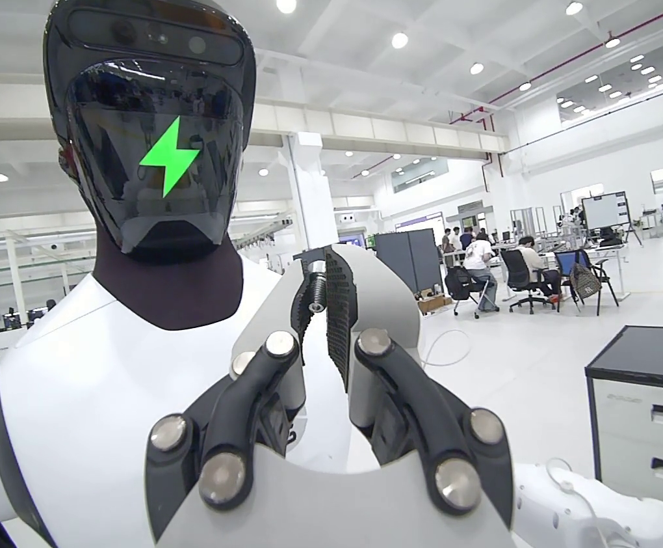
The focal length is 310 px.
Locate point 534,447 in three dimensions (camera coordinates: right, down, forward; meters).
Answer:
(1.145, 0.992, 1.694)

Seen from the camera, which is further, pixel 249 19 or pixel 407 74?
pixel 407 74

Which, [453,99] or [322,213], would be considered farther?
[453,99]

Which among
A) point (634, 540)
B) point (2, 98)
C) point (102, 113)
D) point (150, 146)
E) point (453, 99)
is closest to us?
point (102, 113)

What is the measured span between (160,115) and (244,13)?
440.3 cm

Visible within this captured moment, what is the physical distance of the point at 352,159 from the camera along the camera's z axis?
6263 mm

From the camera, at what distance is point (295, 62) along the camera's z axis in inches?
168.92

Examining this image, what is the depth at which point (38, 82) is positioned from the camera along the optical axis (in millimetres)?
3324

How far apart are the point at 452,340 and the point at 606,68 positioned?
5.70 m

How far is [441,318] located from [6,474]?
16.226ft

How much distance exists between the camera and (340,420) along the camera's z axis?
0.908 ft

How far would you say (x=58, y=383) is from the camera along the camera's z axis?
220mm

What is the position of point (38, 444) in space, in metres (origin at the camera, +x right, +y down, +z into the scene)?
(-0.193, 0.112, 0.201)

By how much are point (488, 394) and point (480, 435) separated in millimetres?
2736

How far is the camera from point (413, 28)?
3.91m

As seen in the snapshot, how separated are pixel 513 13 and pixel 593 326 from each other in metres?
4.15

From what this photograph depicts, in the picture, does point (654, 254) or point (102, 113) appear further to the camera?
point (654, 254)

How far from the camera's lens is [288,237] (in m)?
5.62

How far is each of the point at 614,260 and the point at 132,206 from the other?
581.6cm

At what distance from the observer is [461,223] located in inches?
254.25

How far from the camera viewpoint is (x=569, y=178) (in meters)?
5.81

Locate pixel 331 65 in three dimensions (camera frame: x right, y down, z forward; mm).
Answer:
(-46, -2960, 4323)

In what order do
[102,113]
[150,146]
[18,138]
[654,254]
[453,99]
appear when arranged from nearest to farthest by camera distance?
[102,113]
[150,146]
[18,138]
[654,254]
[453,99]
